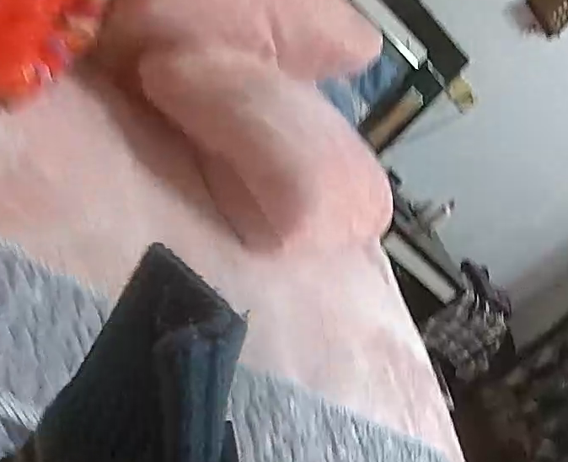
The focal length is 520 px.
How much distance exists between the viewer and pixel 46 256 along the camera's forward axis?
1.572 ft

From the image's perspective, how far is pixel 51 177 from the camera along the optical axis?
1.857 feet

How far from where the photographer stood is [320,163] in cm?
81.0

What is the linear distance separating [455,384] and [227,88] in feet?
7.75

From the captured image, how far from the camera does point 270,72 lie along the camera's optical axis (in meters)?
0.91

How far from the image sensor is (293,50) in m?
1.02

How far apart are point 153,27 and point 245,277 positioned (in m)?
0.46

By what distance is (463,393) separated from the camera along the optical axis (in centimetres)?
271.6

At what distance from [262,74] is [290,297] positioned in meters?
0.38

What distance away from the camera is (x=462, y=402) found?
8.785 ft

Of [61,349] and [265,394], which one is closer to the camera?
[61,349]

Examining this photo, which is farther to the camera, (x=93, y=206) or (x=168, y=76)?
(x=168, y=76)

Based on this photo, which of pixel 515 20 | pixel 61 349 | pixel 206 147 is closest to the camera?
pixel 61 349

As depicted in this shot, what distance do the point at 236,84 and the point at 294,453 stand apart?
0.57 metres

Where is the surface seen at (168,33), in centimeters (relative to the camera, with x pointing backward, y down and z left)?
(-84.1, -34.5, 18.4)

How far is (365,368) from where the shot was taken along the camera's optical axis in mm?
855

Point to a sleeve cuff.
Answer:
(183, 396)

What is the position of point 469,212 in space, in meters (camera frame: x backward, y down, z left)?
(-2.434, -0.110, -0.906)
